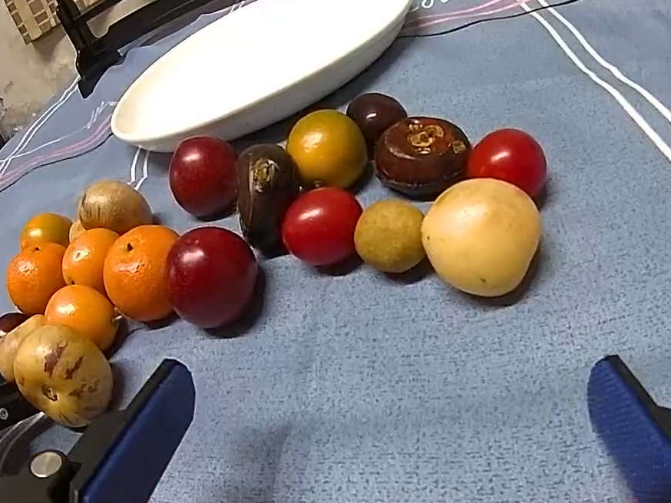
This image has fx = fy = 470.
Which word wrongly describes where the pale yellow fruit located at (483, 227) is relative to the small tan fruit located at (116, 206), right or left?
Left.

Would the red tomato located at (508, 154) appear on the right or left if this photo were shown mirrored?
Left.

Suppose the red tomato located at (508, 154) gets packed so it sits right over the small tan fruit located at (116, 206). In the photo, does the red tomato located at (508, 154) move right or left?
Left.

